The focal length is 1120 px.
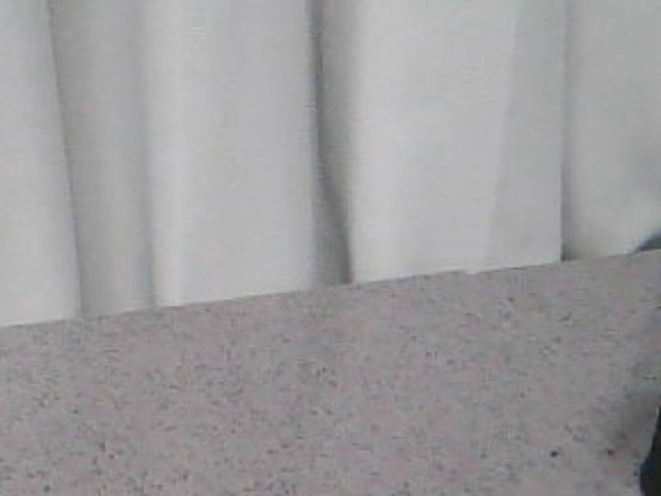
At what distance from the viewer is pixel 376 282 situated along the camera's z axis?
0.63 meters

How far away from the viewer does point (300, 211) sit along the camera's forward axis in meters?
0.61

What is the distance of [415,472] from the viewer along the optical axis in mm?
475

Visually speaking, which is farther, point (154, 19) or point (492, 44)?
point (492, 44)

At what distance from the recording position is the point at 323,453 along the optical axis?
18.99 inches

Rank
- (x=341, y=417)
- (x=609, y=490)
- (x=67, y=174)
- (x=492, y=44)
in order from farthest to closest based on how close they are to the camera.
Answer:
(x=492, y=44) → (x=67, y=174) → (x=341, y=417) → (x=609, y=490)

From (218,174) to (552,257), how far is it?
0.723ft

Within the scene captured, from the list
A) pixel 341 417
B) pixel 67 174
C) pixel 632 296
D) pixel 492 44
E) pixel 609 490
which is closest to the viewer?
pixel 609 490

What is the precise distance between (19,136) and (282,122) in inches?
5.53

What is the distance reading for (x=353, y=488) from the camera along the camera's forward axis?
0.46 metres

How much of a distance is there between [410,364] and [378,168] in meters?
0.12

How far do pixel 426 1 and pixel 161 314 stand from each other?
205 millimetres

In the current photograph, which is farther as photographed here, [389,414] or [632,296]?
[632,296]

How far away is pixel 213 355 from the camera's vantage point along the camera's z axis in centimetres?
55.0

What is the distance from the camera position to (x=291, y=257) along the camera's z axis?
2.039 feet

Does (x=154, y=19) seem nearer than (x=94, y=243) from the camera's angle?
Yes

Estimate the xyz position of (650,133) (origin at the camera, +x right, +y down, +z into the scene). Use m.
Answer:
(0.187, -0.067, 0.708)

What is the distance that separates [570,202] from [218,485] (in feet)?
1.12

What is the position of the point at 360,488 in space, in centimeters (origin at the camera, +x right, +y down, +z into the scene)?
(1.2, 9.9, 46.3)

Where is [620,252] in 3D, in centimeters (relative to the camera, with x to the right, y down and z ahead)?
(18.1, 0.4, 74.5)

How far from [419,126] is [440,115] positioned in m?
0.01

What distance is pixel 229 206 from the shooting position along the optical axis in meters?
0.58

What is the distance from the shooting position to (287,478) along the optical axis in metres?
0.46
